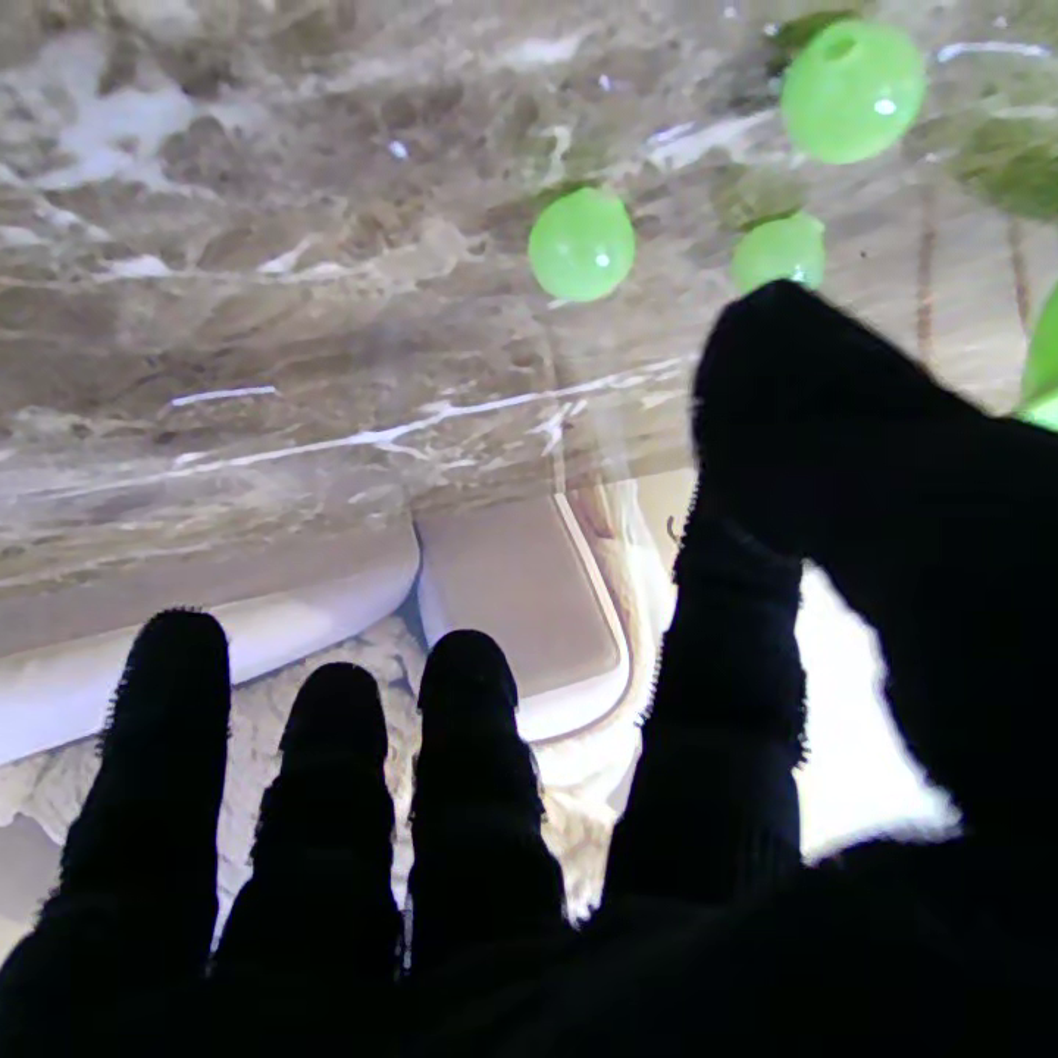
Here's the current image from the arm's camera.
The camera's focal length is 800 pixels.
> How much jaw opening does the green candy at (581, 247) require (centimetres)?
approx. 2.0 cm
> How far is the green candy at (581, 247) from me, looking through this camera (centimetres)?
approx. 15.1 cm
